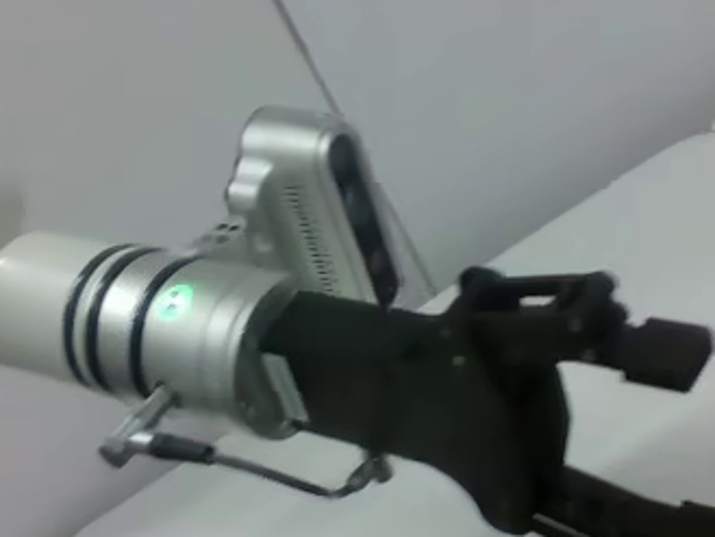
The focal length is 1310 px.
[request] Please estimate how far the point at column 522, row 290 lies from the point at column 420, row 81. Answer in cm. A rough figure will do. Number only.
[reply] 56
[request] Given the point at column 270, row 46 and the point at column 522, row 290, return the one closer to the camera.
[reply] point at column 522, row 290
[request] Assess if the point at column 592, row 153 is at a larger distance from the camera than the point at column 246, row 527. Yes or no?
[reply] Yes.
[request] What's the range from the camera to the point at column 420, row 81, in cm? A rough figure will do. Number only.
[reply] 97
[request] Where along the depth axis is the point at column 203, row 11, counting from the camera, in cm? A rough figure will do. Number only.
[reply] 92
